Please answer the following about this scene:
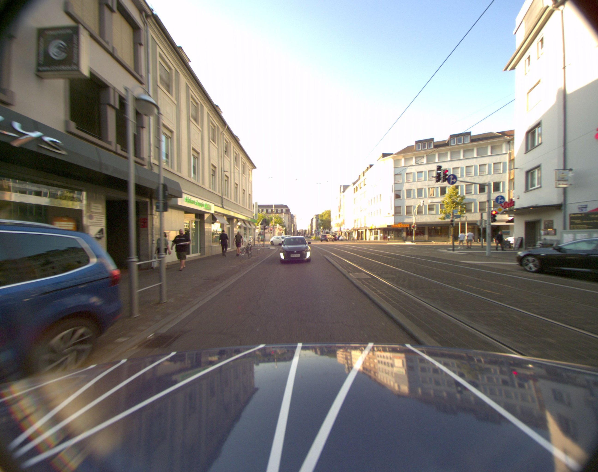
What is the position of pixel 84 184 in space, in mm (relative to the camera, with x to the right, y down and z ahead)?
(-6524, -1616, 6350)

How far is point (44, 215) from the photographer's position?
550 cm

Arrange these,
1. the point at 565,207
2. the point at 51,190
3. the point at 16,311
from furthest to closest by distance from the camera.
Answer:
the point at 565,207 > the point at 51,190 > the point at 16,311

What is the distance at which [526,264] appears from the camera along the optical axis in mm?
8193

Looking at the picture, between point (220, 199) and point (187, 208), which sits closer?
point (187, 208)

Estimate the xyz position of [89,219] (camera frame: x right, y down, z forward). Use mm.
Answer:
(-6609, -606, 6584)

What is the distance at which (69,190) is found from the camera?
6.04 m

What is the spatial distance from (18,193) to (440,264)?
51.1ft

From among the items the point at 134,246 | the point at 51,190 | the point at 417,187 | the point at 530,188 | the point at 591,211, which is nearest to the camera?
the point at 51,190

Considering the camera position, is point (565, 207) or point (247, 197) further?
point (247, 197)

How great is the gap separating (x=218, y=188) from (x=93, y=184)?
11081 millimetres

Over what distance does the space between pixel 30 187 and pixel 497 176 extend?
48.9 meters

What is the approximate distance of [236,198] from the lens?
74.3 ft

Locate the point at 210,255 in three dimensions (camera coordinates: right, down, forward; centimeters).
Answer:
(-657, 123, 1539)

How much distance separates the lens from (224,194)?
60.3 ft

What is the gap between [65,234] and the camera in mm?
5982

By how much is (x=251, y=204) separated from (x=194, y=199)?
16929 mm

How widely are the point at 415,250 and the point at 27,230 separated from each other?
23481mm

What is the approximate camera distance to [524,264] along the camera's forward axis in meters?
8.26

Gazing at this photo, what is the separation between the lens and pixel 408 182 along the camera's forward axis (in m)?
38.9

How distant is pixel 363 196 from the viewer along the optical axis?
56.3m

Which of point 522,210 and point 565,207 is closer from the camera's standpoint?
point 565,207

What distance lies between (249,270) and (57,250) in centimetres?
807
